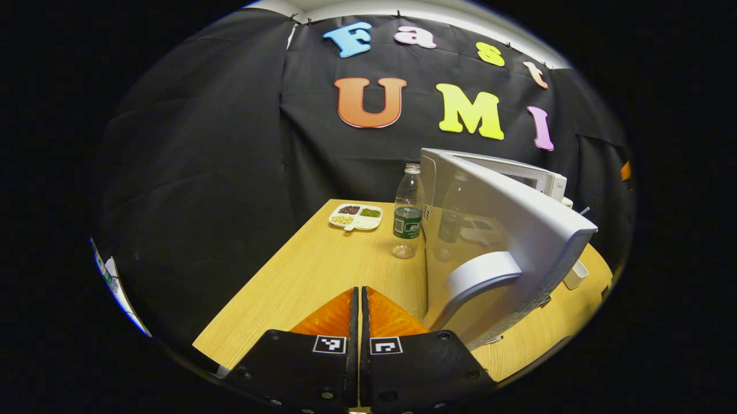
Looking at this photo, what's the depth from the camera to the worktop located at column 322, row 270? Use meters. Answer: about 0.344 meters
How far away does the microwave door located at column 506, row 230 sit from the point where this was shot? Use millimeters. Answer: about 89 millimeters
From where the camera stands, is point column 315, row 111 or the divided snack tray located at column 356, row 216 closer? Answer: the divided snack tray located at column 356, row 216
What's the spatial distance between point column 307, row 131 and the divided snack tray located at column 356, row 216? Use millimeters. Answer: about 472 millimeters
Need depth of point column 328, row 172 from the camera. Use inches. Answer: about 30.0 inches
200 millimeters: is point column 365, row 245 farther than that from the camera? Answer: yes
